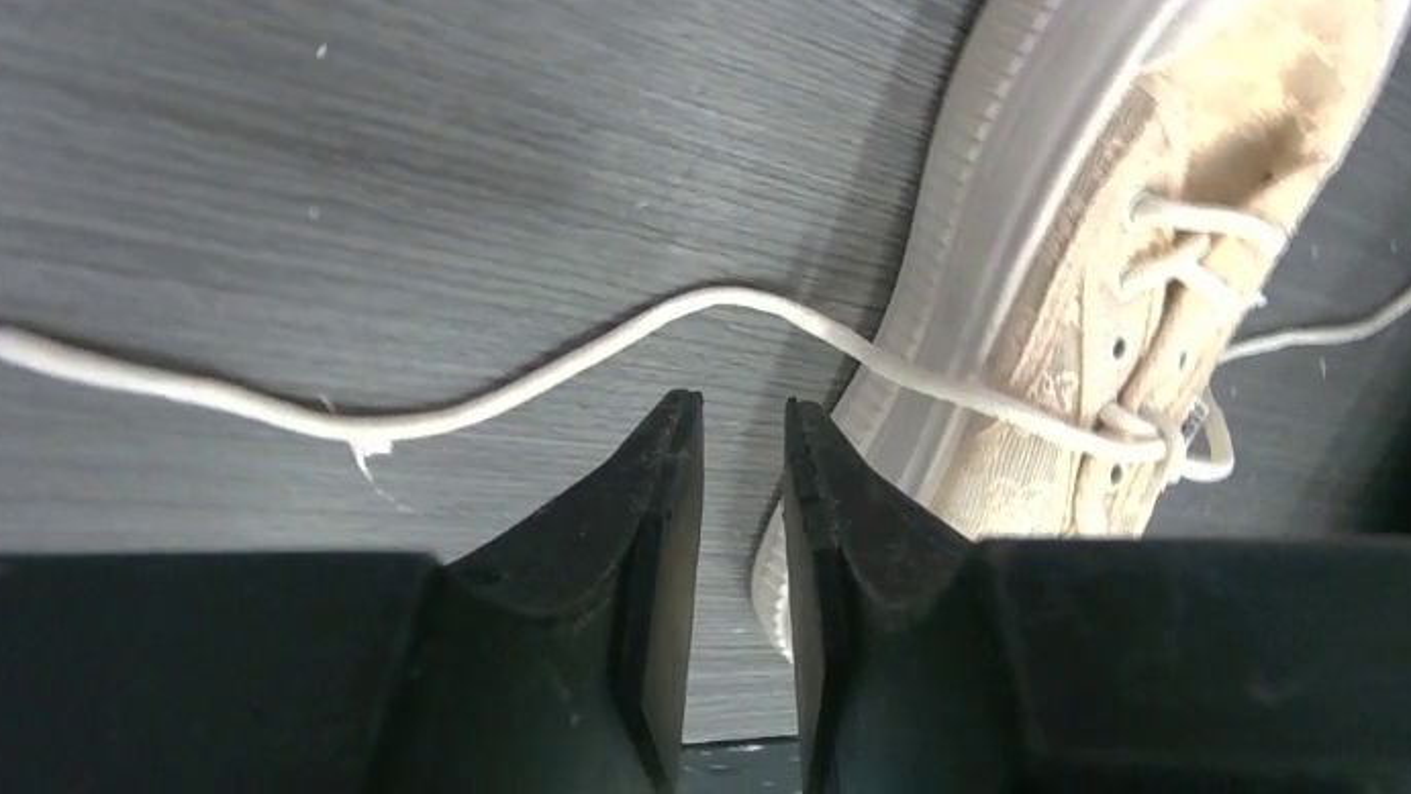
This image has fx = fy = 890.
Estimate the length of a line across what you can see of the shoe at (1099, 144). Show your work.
Physical size ≈ 9.0 cm
Edges: (951, 84), (1296, 224)
Apparent size = sqrt((1296 - 951)^2 + (224 - 84)^2) = 372 px
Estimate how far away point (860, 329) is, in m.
0.233
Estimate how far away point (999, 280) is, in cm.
18.9
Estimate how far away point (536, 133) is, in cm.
17.5
